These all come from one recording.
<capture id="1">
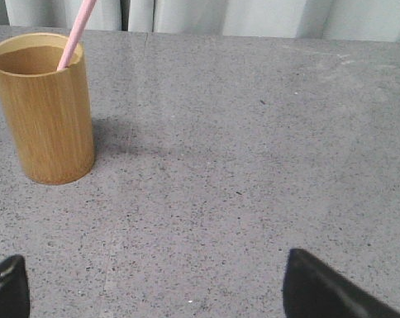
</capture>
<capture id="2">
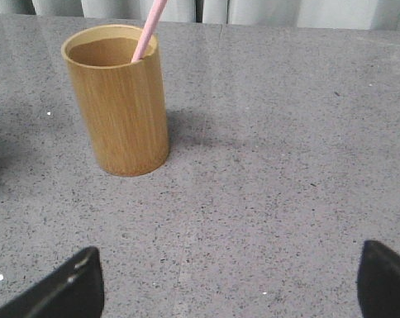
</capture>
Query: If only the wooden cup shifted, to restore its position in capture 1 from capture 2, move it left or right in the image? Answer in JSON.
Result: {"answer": "left"}
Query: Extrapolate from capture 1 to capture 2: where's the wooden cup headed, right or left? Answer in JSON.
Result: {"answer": "right"}
